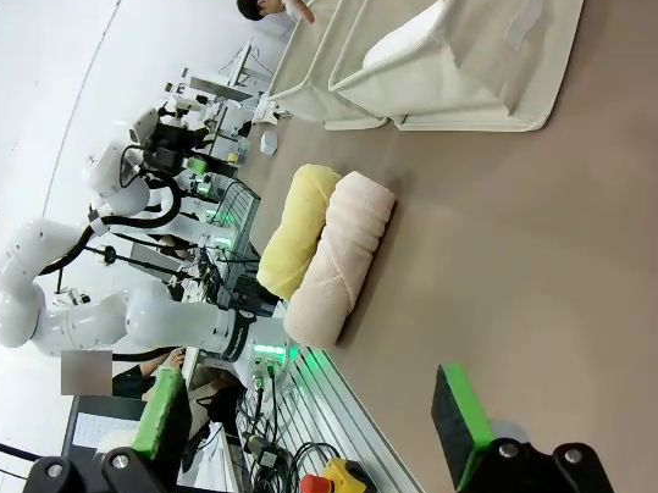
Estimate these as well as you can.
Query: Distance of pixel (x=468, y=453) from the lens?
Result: It's roughly 4.0 in from the lens.
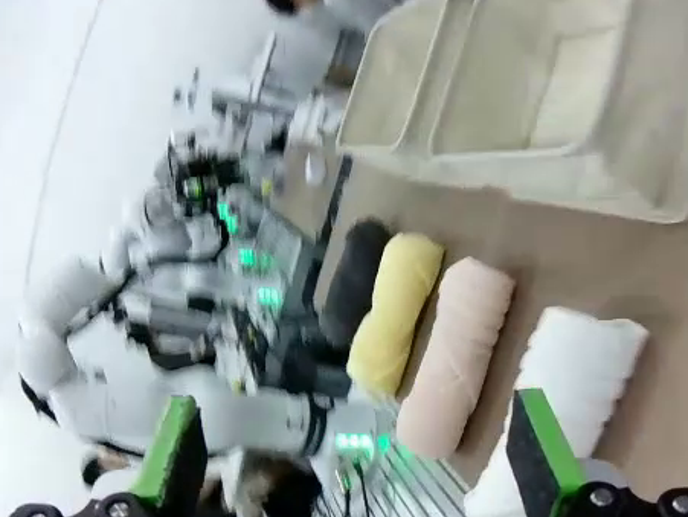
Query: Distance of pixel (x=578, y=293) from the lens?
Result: It's roughly 19.2 in from the lens.
